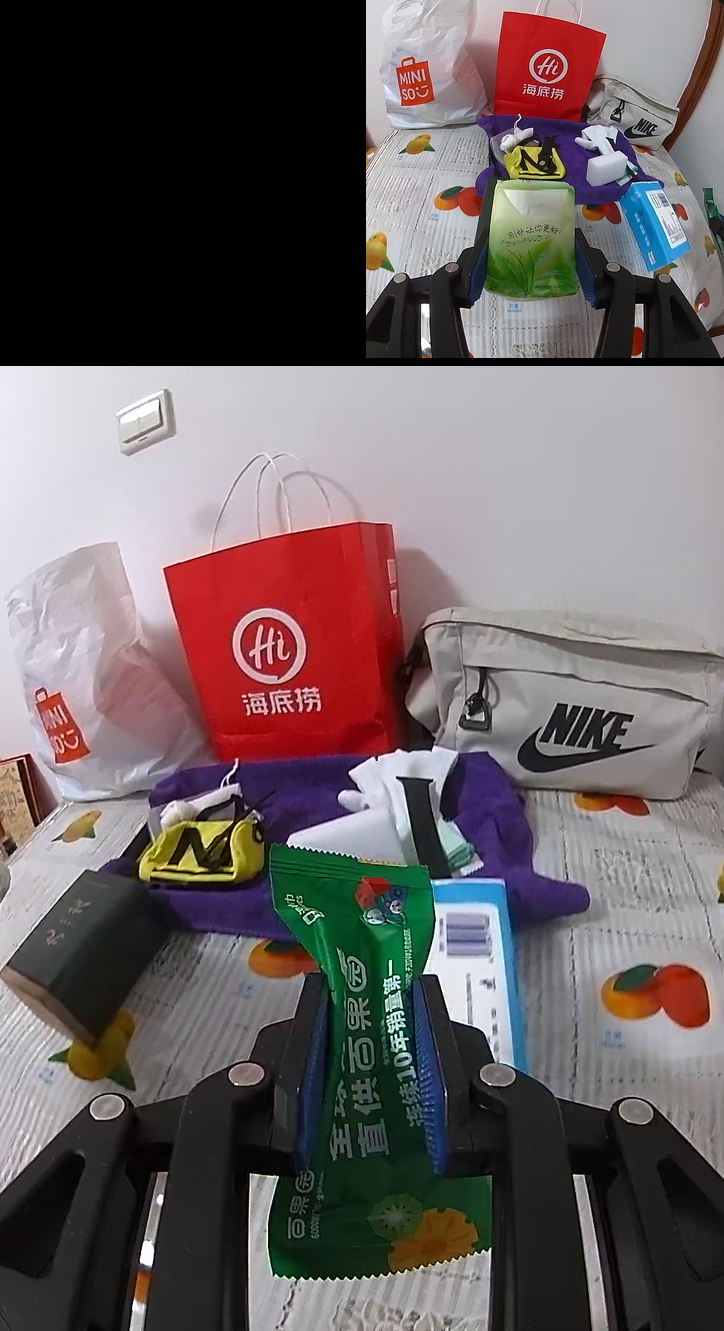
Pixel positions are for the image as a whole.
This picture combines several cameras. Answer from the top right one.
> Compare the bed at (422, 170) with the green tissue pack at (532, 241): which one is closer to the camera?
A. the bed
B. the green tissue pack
B
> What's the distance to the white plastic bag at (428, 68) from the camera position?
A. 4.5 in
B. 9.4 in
B
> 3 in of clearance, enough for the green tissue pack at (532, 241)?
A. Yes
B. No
A
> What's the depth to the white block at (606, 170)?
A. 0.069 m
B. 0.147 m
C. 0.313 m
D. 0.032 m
C
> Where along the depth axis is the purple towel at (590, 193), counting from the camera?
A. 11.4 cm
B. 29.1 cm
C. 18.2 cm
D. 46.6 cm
B
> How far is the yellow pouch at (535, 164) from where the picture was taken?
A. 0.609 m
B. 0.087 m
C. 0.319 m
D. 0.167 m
C
